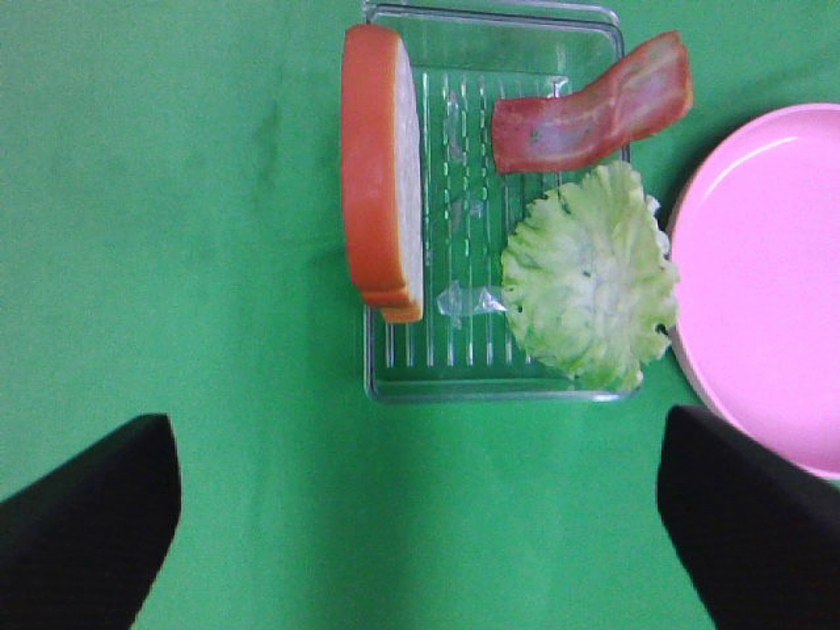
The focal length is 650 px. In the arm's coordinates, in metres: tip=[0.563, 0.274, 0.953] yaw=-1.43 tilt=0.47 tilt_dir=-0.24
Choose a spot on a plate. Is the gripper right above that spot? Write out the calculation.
Plate: at (754, 229)
Going straight down, the gripper lands at: (328, 375)
Error right in the picture ≈ 0.248 m
Error up in the picture ≈ 0.087 m
Picture right, in the arm's axes = (cos(yaw), sin(yaw)) = (cos(-1.43), sin(-1.43)) = (0.140, -0.990)
Picture up, in the arm's axes = (-sin(yaw), cos(yaw)) = (0.990, 0.140)
Move = error right × picture right + error up × picture up = 0.248 × (0.140, -0.990) + 0.087 × (0.990, 0.140) = (0.121, -0.233) m
New position = tip + move = (0.563, 0.274) + (0.121, -0.233) = (0.684, 0.041) m
Distance to move = √(0.121² + (-0.233)²) = 0.263 m
Lined up (within 0.02 m)? 0.263 ≥ 0.02, so no
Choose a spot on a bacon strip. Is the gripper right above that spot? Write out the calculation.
Bacon strip: at (544, 134)
Going straight down, the gripper lands at: (328, 375)
Error right in the picture ≈ 0.119 m
Error up in the picture ≈ 0.137 m
Picture right, in the arm's axes = (cos(yaw), sin(yaw)) = (cos(-1.43), sin(-1.43)) = (0.140, -0.990)
Picture up, in the arm's axes = (-sin(yaw), cos(yaw)) = (0.990, 0.140)
Move = error right × picture right + error up × picture up = 0.119 × (0.140, -0.990) + 0.137 × (0.990, 0.140) = (0.152, -0.099) m
New position = tip + move = (0.563, 0.274) + (0.152, -0.099) = (0.715, 0.175) m
Distance to move = √(0.152² + (-0.099)²) = 0.181 m
Lined up (within 0.02 m)? 0.181 ≥ 0.02, so no
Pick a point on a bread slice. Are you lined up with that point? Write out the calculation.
Bread slice: at (381, 130)
Going straight down, the gripper lands at: (328, 375)
Error right in the picture ≈ 0.006 m
Error up in the picture ≈ 0.090 m
Picture right, in the arm's axes = (cos(yaw), sin(yaw)) = (cos(-1.43), sin(-1.43)) = (0.140, -0.990)
Picture up, in the arm's axes = (-sin(yaw), cos(yaw)) = (0.990, 0.140)
Move = error right × picture right + error up × picture up = 0.006 × (0.140, -0.990) + 0.090 × (0.990, 0.140) = (0.090, 0.007) m
New position = tip + move = (0.563, 0.274) + (0.090, 0.007) = (0.653, 0.281) m
Distance to move = √(0.090² + 0.007²) = 0.090 m
Lined up (within 0.02 m)? 0.090 ≥ 0.02, so no
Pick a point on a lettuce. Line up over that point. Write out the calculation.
Lettuce: at (587, 272)
Going straight down, the gripper lands at: (328, 375)
Error right in the picture ≈ 0.138 m
Error up in the picture ≈ 0.057 m
Picture right, in the arm's axes = (cos(yaw), sin(yaw)) = (cos(-1.43), sin(-1.43)) = (0.140, -0.990)
Picture up, in the arm's axes = (-sin(yaw), cos(yaw)) = (0.990, 0.140)
Move = error right × picture right + error up × picture up = 0.138 × (0.140, -0.990) + 0.057 × (0.990, 0.140) = (0.076, -0.129) m
New position = tip + move = (0.563, 0.274) + (0.076, -0.129) = (0.639, 0.145) m
Distance to move = √(0.076² + (-0.129)²) = 0.150 m
Lined up to begin with (within 0.02 m)? 0.150 ≥ 0.02, so no
